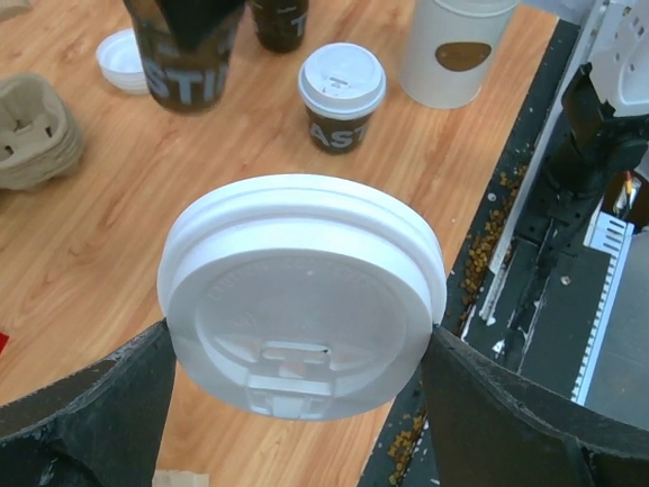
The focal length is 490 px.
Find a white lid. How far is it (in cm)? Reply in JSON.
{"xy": [300, 274], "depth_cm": 12.2}
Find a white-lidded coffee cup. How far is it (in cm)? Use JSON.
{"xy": [456, 33], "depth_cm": 49.8}
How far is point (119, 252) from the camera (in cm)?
52.4
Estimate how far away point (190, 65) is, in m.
0.37
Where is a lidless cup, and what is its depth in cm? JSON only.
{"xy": [188, 73], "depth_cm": 37.6}
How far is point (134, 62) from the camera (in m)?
0.59
